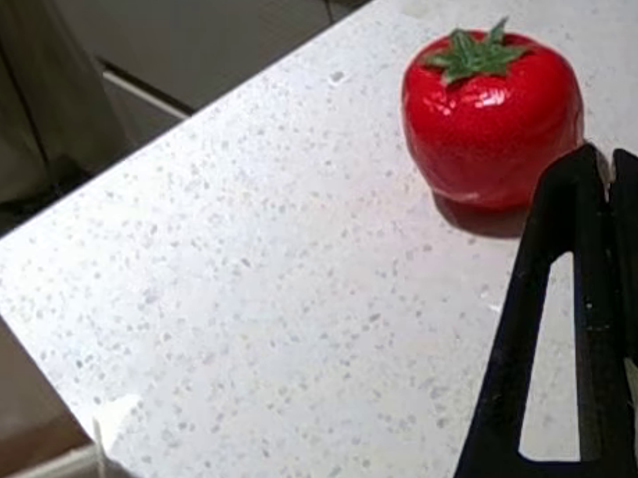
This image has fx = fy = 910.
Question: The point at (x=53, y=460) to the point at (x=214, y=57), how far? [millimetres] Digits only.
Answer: 767

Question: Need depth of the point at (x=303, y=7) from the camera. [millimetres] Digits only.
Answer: 832

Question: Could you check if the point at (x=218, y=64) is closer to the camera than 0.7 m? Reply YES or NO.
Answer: NO

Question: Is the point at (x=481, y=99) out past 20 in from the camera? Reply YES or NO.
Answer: NO

